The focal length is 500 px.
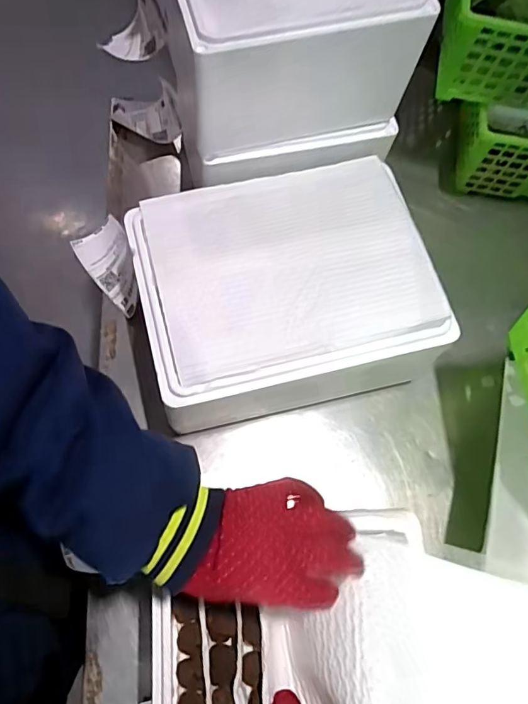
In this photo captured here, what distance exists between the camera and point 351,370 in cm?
49.4

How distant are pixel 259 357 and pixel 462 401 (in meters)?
0.293

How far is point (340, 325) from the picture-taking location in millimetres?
489

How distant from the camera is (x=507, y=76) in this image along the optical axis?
615 mm

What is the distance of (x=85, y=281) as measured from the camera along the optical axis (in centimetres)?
154.2

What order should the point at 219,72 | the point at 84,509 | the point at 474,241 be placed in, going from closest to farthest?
1. the point at 84,509
2. the point at 219,72
3. the point at 474,241

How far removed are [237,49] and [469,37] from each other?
10.71 inches

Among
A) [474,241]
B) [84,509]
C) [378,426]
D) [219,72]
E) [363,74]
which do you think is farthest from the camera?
[474,241]

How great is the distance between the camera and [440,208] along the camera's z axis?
28.98 inches

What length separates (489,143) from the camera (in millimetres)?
654

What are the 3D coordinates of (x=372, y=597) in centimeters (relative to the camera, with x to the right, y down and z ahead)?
(8.1, 19.0, 37.7)

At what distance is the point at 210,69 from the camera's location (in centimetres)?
47.9

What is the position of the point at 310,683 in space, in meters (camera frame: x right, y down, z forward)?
(0.035, 0.263, 0.376)

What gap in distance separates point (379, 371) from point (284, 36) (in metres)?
0.326

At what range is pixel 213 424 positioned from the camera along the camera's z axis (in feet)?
1.797

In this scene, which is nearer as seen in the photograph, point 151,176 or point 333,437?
point 333,437

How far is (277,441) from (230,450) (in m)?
0.056

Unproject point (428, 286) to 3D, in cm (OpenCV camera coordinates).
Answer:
(15.4, -5.7, 50.9)

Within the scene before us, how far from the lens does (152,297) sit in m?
0.495

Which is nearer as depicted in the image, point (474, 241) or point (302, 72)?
point (302, 72)

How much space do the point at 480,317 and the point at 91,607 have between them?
0.572m

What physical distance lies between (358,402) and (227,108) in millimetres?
345

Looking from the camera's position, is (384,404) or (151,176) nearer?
(384,404)
